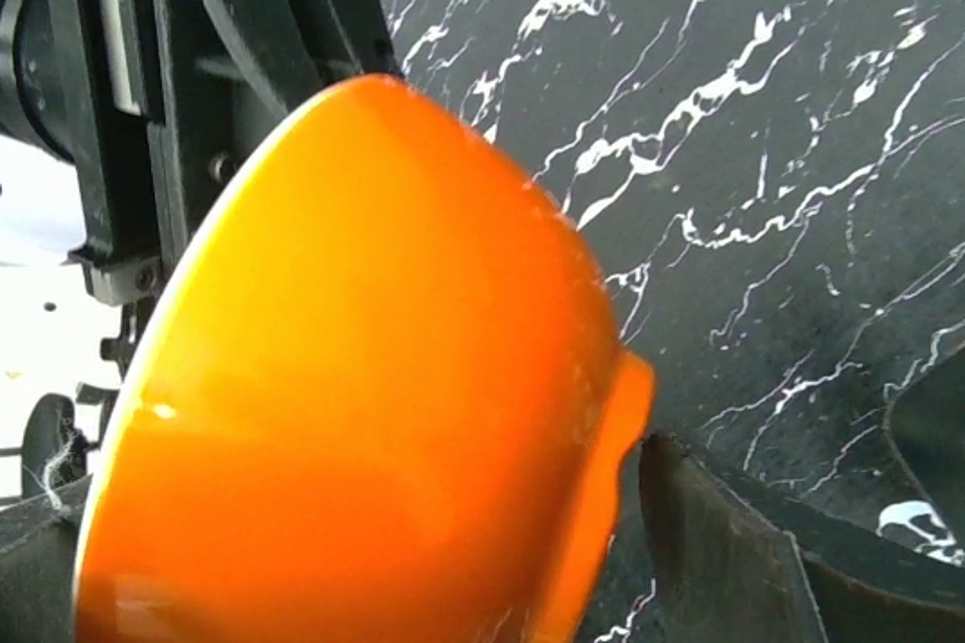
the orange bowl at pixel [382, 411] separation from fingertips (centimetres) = 6
